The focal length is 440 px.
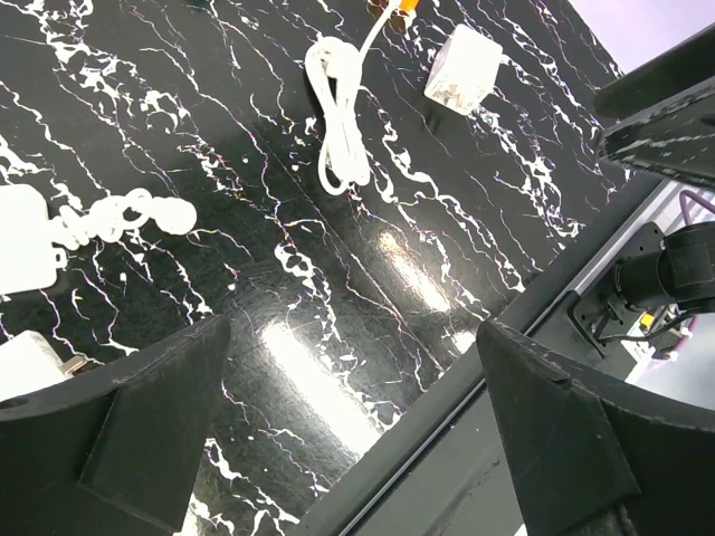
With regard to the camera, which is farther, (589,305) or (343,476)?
(589,305)

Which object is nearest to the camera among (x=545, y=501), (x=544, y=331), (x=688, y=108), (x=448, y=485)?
(x=545, y=501)

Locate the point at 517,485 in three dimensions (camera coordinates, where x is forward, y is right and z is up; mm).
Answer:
(115, 42, -57)

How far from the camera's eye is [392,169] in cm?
47.4

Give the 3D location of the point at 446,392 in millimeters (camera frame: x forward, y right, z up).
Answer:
(440, 88, -122)

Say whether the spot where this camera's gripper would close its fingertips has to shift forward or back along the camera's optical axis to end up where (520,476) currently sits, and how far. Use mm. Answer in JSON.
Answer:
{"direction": "back", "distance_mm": 37}

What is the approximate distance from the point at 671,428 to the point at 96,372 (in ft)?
0.35

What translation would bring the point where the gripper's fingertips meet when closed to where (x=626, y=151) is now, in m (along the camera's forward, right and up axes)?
(0.019, 0.106, 0.066)

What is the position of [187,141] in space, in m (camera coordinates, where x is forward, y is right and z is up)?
(0.411, -0.163, 0.124)

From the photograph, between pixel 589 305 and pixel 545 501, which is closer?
pixel 545 501

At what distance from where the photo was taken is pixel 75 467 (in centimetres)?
7.0

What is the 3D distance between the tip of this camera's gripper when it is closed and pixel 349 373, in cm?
27.3

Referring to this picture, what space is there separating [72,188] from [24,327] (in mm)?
122

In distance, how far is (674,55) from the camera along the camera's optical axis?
8.68 inches

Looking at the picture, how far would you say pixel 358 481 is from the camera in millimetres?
396

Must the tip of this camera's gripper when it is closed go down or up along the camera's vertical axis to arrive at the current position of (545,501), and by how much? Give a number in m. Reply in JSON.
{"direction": "down", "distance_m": 0.033}

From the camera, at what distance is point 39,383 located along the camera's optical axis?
1.014 ft

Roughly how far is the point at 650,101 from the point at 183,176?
363mm

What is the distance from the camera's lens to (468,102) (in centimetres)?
49.4

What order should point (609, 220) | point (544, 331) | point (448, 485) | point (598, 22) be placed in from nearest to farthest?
1. point (448, 485)
2. point (544, 331)
3. point (609, 220)
4. point (598, 22)

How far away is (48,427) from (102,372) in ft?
0.10

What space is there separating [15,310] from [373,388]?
30.6 centimetres

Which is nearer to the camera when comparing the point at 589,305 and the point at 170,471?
the point at 170,471

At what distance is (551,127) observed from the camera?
561mm

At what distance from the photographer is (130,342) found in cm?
36.0

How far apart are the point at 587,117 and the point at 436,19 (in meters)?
0.24

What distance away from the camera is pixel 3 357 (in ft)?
1.00
